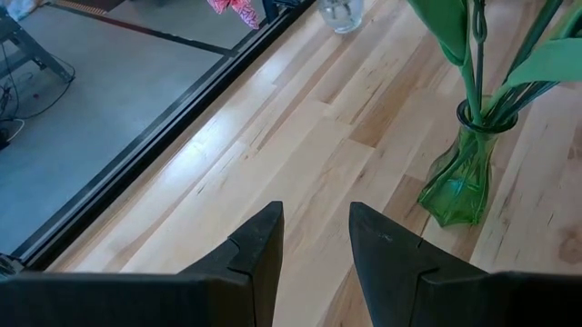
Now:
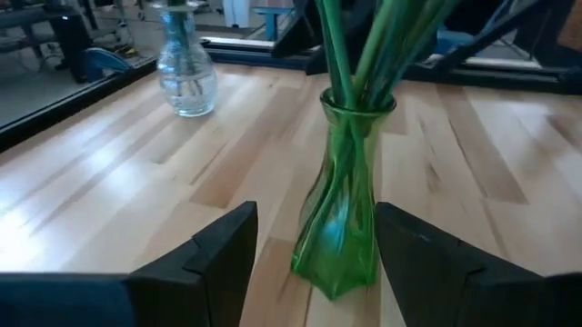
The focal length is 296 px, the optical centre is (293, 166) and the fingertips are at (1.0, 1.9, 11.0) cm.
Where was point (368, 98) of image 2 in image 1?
[491, 120]
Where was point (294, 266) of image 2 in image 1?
[419, 200]
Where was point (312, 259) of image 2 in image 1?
[433, 199]
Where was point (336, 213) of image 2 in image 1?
[458, 175]
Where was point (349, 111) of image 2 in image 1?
[474, 128]
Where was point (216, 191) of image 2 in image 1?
[369, 131]
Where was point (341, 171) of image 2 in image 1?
[465, 153]
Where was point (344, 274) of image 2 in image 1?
[455, 212]
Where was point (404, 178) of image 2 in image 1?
[546, 139]
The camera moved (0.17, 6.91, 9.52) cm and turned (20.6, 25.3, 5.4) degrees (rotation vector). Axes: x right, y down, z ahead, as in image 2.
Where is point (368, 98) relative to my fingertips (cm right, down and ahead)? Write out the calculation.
In image 1: (491, 120)
Lens distortion: small
With the camera's turn undone = (491, 120) rotated by (-20.6, -25.3, -5.4) degrees = (337, 218)
Parallax in y = 218 - 98 = 120 px
Pixels from centre = 218 - 166 = 52 px
Depth = (focal length * move down - pixels from centre * move ahead) / parallax = (296 * 6.91 - 52 * 9.52) / 120 = (2045.36 - 495.04) / 120 = 1550.32 / 120 = 12.9 cm
Right of the camera = (x - centre x) * depth / focal length = (368 - 293) * 12.9 / 296 = 3.3 cm
Down from the camera = (y - centre y) * depth / focal length = (98 - 166) * 12.9 / 296 = -3.0 cm
Offset = (right, down, depth) - fingertips = (3.3, -3.0, 12.9) - (1.0, 1.9, 11.0) = (2.3, -4.9, 1.9) cm
Between the fingers? no
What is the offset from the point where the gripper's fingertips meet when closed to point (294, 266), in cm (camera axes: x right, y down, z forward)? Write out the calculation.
In image 1: (419, 200)
Lens distortion: small
With the camera's turn undone = (419, 200) rotated by (-20.6, -25.3, -5.4) degrees = (293, 304)
Parallax in y = 304 - 266 = 38 px
Pixels from centre = 304 - 166 = 138 px
Depth = (focal length * move down - pixels from centre * move ahead) / parallax = (296 * 6.91 - 138 * 9.52) / 38 = (2045.36 - 1313.76) / 38 = 731.6 / 38 = 19.3 cm
Right of the camera = (x - centre x) * depth / focal length = (294 - 293) * 19.3 / 296 = 0.1 cm
Down from the camera = (y - centre y) * depth / focal length = (266 - 166) * 19.3 / 296 = 6.5 cm
Offset = (right, down, depth) - fingertips = (0.1, 6.5, 19.3) - (1.0, 1.9, 11.0) = (-0.9, 4.6, 8.3) cm
Between the fingers? no
